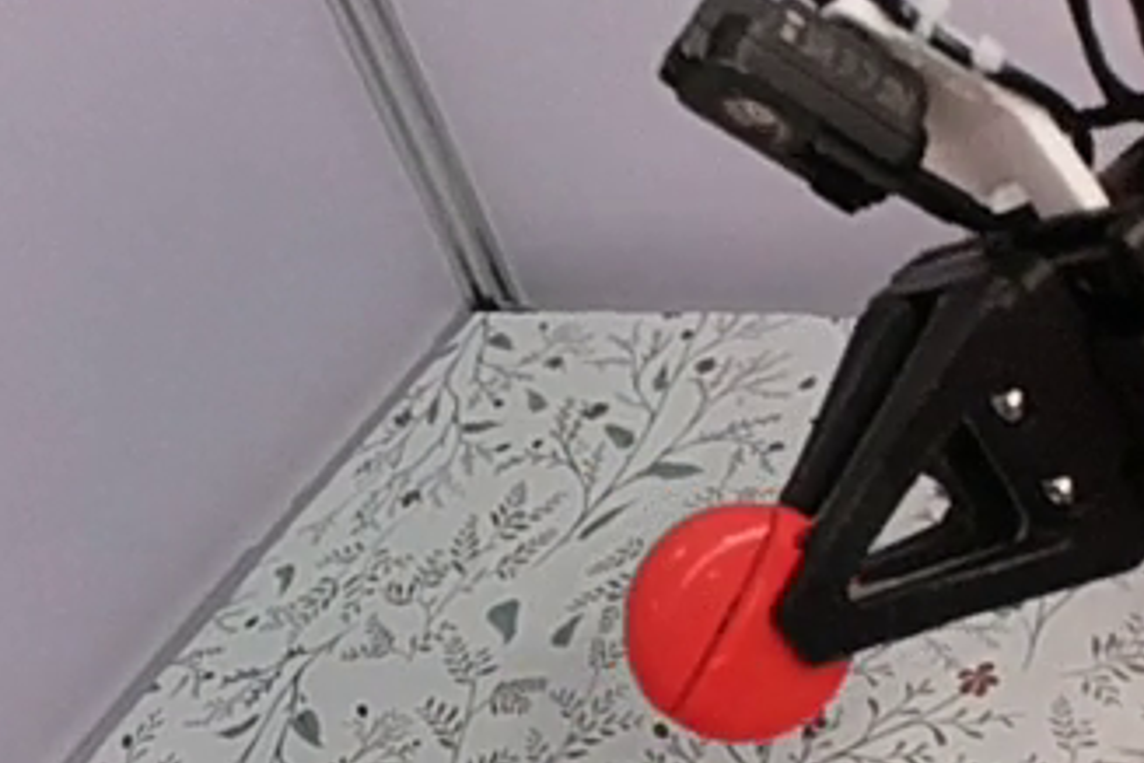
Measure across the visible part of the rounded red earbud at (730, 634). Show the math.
Real size ≈ 4.7 cm
Edge pixels: (697, 517), (760, 739)
Apparent size = √((760 − 697)² + (739 − 517)²) = 231 px
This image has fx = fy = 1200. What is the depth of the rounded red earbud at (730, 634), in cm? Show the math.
Distance from the camera = focal length × real size ÷ apparent size = 1200 × 4.7 ÷ 231 = 24.4 cm
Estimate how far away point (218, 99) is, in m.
0.739
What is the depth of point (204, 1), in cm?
72.6
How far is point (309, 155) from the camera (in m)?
0.802
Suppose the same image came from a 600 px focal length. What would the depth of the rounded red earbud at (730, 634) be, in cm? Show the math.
Distance from the camera = focal length × real size ÷ apparent size = 600 × 4.7 ÷ 231 = 12.2 cm
